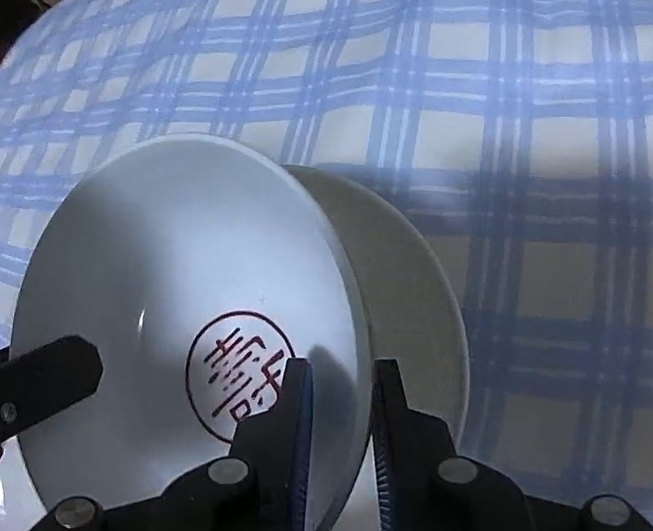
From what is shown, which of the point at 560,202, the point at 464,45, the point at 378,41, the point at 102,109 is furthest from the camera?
the point at 102,109

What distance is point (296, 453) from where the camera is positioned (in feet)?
0.29

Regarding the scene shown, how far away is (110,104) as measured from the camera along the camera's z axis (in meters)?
0.32

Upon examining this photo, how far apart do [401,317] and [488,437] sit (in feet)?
0.25

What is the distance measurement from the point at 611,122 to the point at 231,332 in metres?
0.17

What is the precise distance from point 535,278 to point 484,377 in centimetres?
4.2

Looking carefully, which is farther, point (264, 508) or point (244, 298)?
point (244, 298)

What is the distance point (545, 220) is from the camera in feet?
0.59

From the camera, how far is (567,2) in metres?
0.20

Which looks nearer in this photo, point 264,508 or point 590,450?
point 264,508

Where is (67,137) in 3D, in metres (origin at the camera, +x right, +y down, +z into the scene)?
(-0.199, -0.096, 0.338)

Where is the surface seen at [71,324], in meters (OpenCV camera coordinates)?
(-0.081, 0.019, 0.145)

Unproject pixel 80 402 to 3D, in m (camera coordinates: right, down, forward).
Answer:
(-0.079, 0.044, 0.142)

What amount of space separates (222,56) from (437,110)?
146mm

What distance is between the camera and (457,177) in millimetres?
201

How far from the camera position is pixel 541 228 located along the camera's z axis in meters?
0.18

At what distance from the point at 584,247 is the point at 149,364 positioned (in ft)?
0.53

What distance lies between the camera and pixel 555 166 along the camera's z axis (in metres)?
0.18

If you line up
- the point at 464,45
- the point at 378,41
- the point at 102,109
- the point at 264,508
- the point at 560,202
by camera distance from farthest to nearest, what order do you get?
the point at 102,109 → the point at 378,41 → the point at 464,45 → the point at 560,202 → the point at 264,508

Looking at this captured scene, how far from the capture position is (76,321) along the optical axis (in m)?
0.15

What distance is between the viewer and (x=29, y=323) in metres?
0.14

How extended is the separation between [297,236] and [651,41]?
0.614 feet
